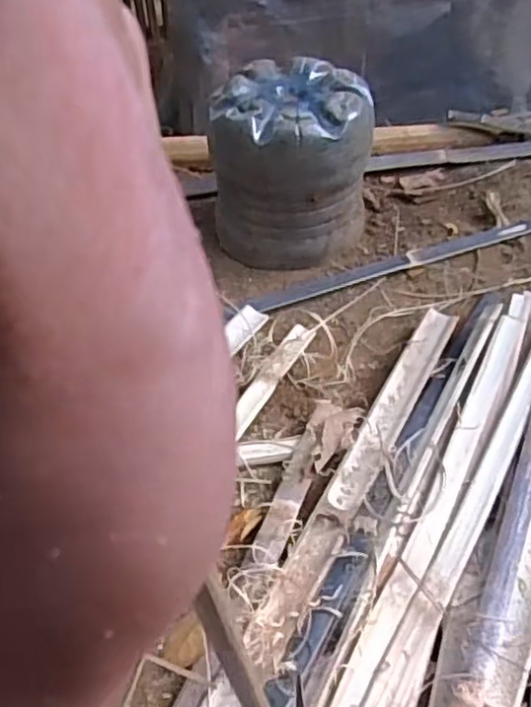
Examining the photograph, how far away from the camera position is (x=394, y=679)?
2.035 feet

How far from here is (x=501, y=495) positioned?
29.44 inches

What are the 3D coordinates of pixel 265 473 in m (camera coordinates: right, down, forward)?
(0.001, 0.144, 0.813)

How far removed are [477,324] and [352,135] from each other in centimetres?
31.1

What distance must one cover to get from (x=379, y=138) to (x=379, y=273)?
0.398m

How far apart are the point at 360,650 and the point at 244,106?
0.706 m

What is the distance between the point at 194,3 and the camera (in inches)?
50.19

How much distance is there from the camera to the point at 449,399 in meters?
0.842

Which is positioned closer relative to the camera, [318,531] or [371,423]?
[318,531]

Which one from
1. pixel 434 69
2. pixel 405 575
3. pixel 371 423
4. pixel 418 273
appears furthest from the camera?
pixel 434 69

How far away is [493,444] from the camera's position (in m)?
0.797

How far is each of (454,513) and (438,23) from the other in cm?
114.2

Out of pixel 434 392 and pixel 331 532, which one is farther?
pixel 434 392

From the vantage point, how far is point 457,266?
108.4 cm

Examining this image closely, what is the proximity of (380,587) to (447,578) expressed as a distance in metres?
0.069

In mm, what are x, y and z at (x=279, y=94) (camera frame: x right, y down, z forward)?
(20, -377, 1001)

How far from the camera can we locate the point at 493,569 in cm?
68.8

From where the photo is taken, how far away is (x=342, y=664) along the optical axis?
62.9 centimetres

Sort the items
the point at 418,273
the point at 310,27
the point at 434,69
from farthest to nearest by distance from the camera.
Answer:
the point at 434,69, the point at 310,27, the point at 418,273

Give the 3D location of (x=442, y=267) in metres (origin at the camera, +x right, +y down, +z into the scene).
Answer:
(0.277, -0.134, 1.083)

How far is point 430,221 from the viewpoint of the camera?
1.172 meters

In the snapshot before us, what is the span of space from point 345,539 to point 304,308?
397 mm
